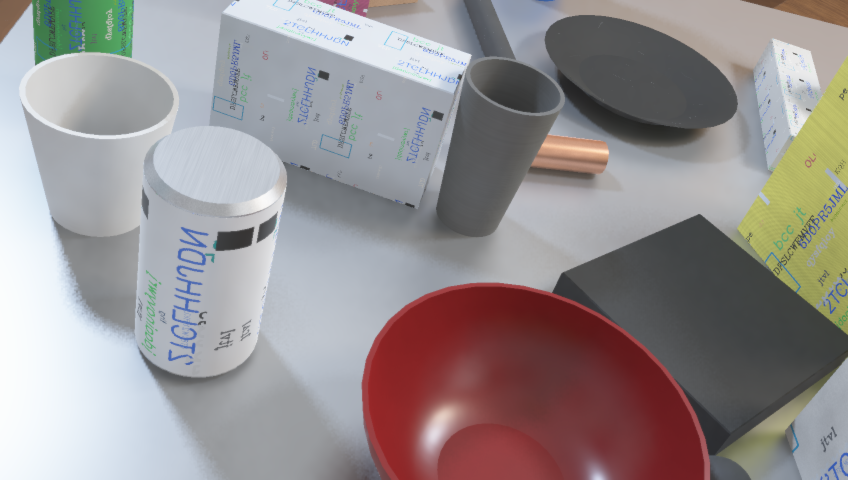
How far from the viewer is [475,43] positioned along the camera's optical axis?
0.83m

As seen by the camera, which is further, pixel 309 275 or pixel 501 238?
pixel 501 238

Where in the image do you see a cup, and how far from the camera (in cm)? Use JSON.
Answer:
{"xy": [494, 141], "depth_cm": 55.4}

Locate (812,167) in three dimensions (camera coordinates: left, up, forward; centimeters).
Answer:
(-27.9, 5.2, 63.4)

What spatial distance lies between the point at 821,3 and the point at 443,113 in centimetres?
177.0

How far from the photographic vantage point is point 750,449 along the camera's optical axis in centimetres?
53.2

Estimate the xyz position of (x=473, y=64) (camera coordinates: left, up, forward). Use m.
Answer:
(-0.032, 0.113, 0.567)

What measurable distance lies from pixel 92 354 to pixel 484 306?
8.31 inches

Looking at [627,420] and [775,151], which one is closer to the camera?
[627,420]

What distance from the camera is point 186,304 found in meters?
0.43

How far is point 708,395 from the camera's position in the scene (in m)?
0.52

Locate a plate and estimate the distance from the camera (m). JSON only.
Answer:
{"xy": [640, 72], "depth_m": 0.860}

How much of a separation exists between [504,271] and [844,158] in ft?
0.81

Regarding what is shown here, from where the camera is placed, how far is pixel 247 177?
16.17 inches

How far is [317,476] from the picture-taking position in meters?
0.44

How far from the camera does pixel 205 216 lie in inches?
15.42

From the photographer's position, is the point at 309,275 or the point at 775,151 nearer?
the point at 309,275

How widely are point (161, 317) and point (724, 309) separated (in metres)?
0.36

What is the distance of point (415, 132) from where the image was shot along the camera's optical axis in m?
0.58
